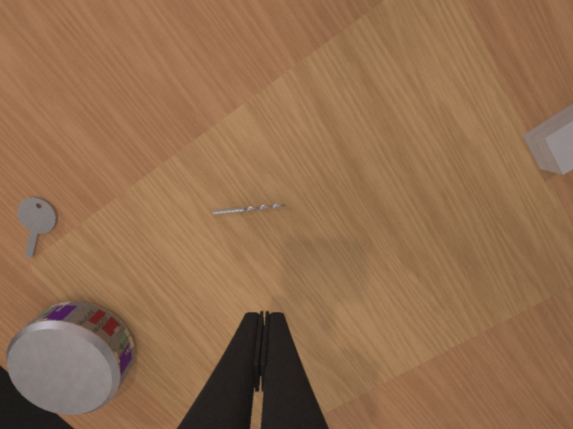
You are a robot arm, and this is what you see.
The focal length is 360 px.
Prompt: Which is closest to the camera between the can at (71, 358) and the block at (557, 140)?
a) the can
b) the block
Response: b) the block

Prompt: Estimate the true distance between the key at (37, 219) and the can at (71, 358).
a) 10.5 cm
b) 2.2 cm
c) 4.8 cm
d) 22.7 cm
Response: a) 10.5 cm

Prompt: What's the straight distance from the spot at (434, 374) over to the block at (557, 140)?
a) 20.2 cm
b) 10.7 cm
c) 5.7 cm
d) 3.0 cm
Response: a) 20.2 cm

